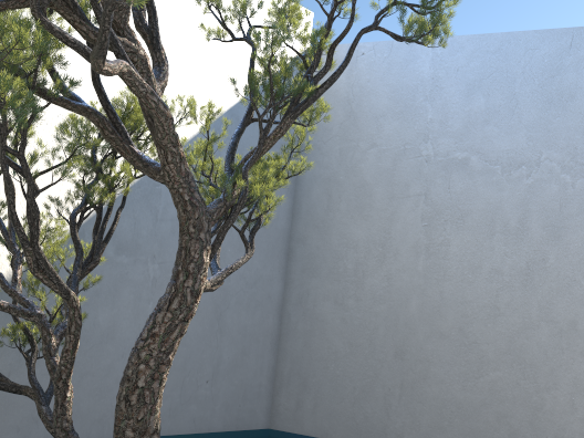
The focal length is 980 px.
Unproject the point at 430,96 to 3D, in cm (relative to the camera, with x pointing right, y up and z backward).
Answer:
(92, 81, -649)

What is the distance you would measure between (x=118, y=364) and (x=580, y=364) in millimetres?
2702

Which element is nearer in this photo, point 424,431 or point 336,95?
point 424,431

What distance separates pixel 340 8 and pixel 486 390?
293 cm

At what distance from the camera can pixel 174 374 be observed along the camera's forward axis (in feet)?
20.1

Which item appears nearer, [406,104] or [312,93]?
[312,93]

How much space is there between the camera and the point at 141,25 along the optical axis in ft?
12.7

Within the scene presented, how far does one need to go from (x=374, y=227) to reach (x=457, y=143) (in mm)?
807

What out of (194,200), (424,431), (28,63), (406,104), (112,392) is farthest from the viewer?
(406,104)

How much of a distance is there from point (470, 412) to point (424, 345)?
0.53m

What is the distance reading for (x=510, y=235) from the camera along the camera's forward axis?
19.7ft

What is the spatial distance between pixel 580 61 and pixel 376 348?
2.26 m

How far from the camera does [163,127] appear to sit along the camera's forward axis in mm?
3562

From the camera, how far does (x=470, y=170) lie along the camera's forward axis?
20.4 ft

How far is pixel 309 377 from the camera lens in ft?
22.2

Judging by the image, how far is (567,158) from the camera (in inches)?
230

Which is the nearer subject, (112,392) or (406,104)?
(112,392)

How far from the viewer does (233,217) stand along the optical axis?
3779 millimetres

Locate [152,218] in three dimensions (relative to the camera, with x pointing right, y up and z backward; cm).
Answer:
(-83, 0, -595)

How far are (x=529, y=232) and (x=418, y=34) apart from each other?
222 centimetres

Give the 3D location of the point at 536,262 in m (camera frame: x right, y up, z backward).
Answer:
(1.49, -0.26, -5.87)

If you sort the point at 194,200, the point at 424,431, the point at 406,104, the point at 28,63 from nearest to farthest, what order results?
1. the point at 28,63
2. the point at 194,200
3. the point at 424,431
4. the point at 406,104

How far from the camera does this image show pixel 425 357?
20.4 ft
